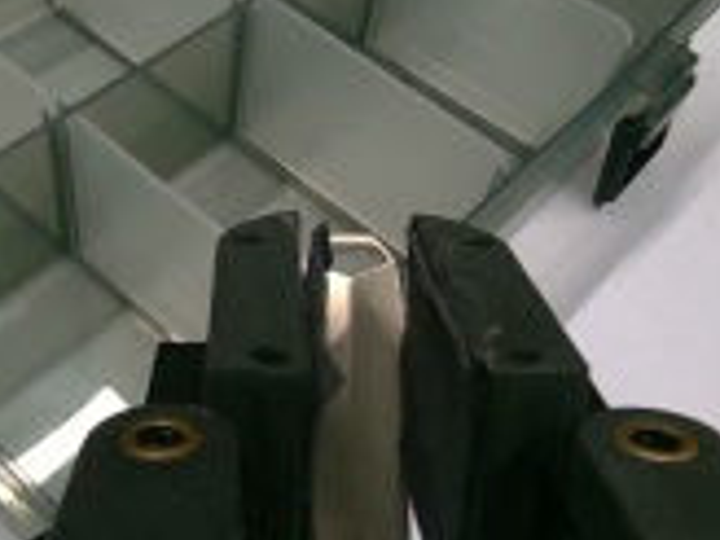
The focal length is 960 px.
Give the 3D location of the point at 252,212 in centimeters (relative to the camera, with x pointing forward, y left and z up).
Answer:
(21.1, 2.4, 1.2)

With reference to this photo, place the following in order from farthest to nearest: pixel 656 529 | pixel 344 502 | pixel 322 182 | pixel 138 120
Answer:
pixel 322 182 > pixel 138 120 > pixel 344 502 > pixel 656 529

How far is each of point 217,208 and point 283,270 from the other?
4.74 inches

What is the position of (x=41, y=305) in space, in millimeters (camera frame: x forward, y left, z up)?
(186, 64, -7)

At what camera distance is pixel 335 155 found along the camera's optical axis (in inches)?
8.01

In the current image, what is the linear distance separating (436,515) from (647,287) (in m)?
0.145

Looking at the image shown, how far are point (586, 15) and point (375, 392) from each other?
0.133 meters

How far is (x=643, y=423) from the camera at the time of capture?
7.7cm

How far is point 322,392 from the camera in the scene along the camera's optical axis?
9.2cm

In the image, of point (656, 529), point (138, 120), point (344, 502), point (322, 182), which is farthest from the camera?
point (322, 182)

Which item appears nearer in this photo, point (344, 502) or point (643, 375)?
point (344, 502)

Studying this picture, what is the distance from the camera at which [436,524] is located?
86mm

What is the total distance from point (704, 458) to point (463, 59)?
0.557 ft

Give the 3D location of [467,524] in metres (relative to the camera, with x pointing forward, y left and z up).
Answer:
(0.082, -0.009, -0.022)

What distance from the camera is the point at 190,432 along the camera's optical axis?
0.073m

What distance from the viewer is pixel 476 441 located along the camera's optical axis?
0.079m

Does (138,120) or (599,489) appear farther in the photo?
(138,120)

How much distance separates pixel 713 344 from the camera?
211 millimetres

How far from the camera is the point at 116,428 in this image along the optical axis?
0.240ft

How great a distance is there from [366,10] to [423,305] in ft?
0.520

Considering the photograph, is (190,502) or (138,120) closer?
(190,502)

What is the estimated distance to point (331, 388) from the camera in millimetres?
92
